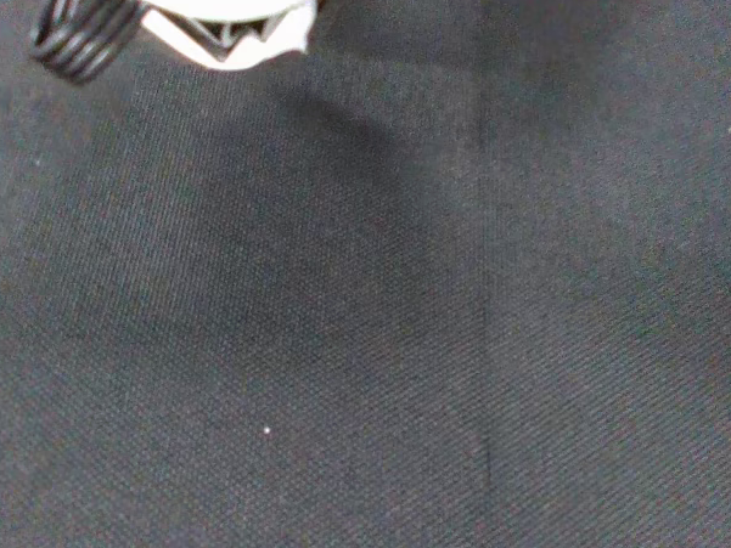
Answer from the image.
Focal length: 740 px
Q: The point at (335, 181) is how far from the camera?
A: 12.7 cm
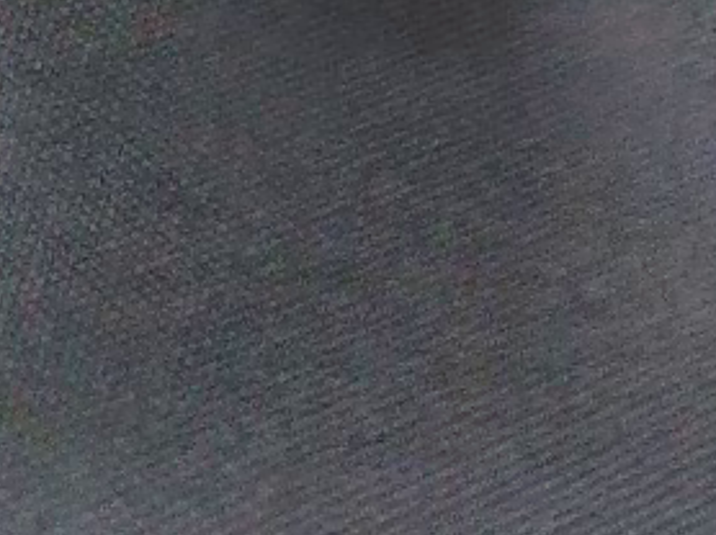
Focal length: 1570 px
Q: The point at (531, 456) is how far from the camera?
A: 10.4 cm
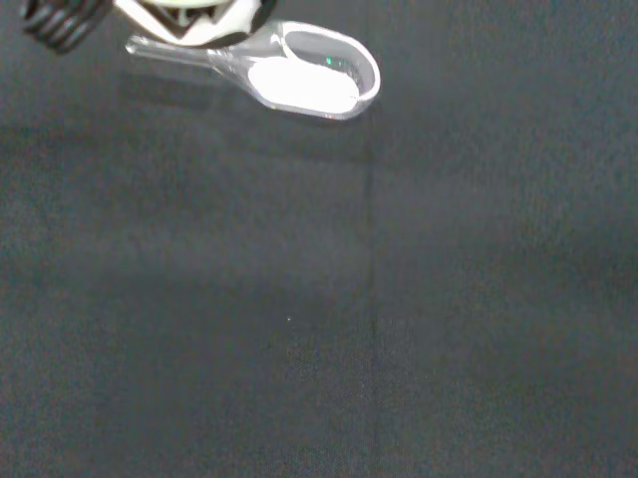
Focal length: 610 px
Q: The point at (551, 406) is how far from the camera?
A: 22.5 cm
